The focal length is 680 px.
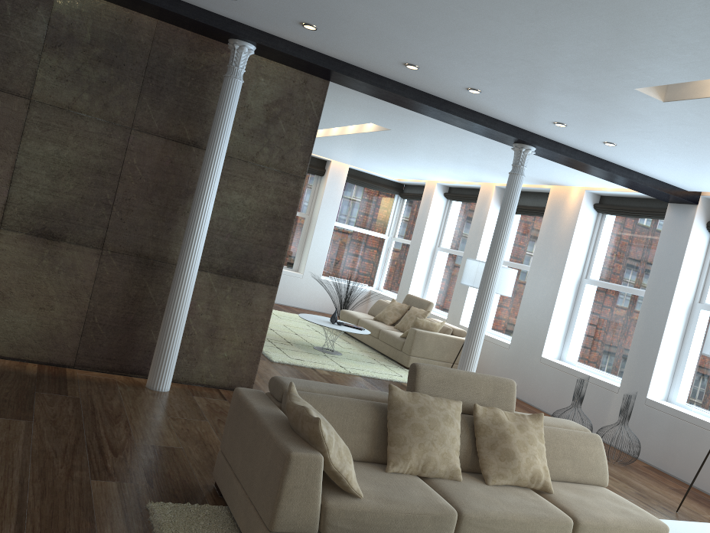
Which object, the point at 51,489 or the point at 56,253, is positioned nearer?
the point at 51,489

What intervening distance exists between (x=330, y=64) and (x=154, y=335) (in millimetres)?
2701

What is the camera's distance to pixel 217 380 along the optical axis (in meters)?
6.02

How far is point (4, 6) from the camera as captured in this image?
497 centimetres

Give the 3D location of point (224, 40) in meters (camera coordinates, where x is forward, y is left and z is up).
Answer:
(5.50, 1.06, 1.84)

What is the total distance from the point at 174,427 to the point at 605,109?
12.9ft

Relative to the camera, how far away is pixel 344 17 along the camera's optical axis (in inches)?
177

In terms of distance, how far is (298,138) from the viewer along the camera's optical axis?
237 inches

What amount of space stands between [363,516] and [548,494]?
1.43m

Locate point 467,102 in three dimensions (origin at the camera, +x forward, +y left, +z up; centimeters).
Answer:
(597, -99, 145)

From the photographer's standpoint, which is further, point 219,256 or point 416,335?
point 416,335

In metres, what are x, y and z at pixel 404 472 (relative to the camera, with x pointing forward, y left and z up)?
(3.74, -0.27, -1.13)

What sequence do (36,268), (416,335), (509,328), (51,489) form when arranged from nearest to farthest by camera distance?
1. (51,489)
2. (36,268)
3. (416,335)
4. (509,328)

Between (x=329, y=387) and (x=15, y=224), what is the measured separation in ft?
9.61

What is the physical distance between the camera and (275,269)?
240 inches

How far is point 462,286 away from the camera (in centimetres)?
1123

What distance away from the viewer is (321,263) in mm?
13608

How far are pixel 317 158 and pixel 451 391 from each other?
32.4 ft

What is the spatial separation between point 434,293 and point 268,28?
8004mm

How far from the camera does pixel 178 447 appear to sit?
4.38 metres

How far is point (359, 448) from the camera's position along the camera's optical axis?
12.4 ft

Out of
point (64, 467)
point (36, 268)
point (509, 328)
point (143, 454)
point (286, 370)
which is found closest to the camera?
point (64, 467)

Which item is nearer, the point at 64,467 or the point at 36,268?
the point at 64,467
